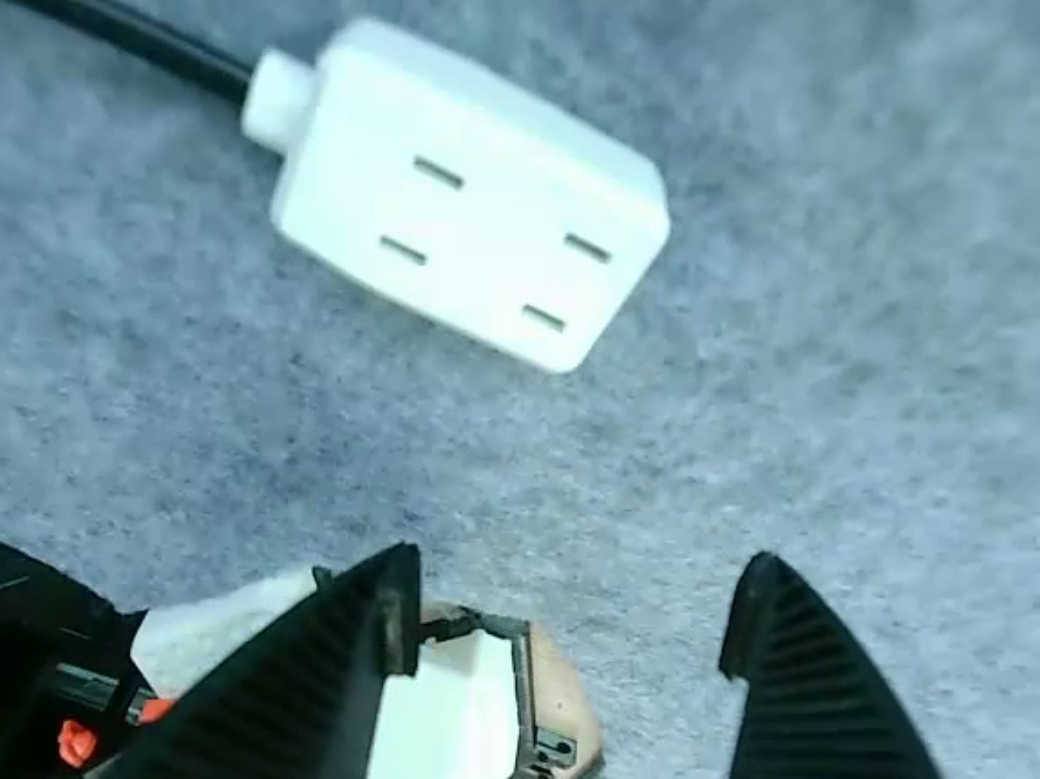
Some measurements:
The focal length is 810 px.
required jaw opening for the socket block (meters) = 0.032
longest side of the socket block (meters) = 0.055
